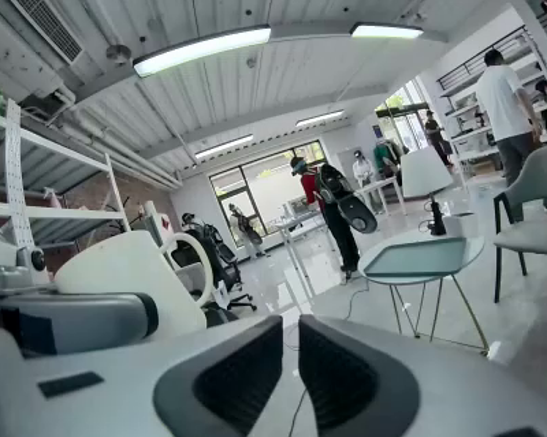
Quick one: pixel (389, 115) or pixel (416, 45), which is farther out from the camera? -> Pixel (389, 115)
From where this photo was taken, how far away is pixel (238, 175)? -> 4.54 meters
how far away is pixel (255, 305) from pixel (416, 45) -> 4.85 meters
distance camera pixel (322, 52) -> 2.37 meters
